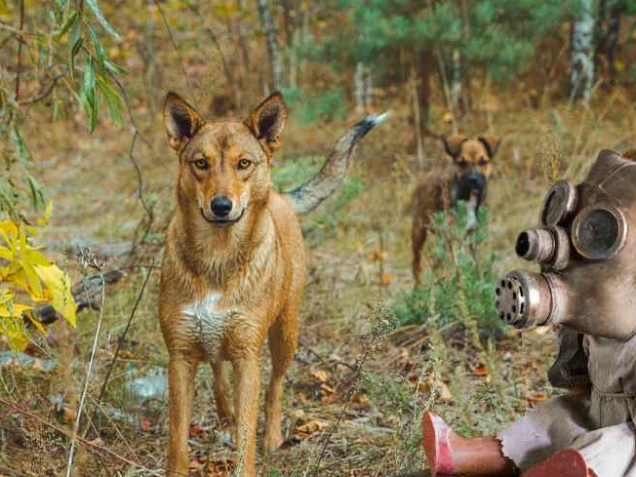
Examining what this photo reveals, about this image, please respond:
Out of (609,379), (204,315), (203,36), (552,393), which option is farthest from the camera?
(203,36)

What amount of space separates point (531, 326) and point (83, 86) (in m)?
1.38

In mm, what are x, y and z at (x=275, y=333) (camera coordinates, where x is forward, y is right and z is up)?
(4314, -174, -385)

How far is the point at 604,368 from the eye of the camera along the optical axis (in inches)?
104

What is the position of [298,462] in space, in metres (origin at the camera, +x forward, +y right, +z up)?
(4.17, -0.08, -0.88)

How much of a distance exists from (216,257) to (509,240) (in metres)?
4.57

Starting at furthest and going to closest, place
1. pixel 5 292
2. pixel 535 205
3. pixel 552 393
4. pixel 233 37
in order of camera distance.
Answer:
pixel 233 37, pixel 535 205, pixel 552 393, pixel 5 292

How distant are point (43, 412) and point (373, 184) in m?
6.23

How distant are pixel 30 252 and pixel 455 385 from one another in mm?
1647

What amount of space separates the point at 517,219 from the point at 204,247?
503 cm

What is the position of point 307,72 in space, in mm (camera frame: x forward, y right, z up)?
(14214, -139, 2227)

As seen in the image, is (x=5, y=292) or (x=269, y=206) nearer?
(x=5, y=292)

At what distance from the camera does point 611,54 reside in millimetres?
12616

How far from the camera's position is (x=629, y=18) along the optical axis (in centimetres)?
1339

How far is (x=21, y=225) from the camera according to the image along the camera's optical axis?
3.62 m

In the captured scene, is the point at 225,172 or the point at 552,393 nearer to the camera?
the point at 225,172

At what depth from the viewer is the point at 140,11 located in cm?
1789

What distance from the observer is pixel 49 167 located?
11836mm

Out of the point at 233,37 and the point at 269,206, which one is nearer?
the point at 269,206

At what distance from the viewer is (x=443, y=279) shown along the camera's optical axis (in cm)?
566

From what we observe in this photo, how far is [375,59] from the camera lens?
10481mm

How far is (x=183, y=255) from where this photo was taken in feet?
12.1

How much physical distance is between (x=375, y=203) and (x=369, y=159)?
160 cm
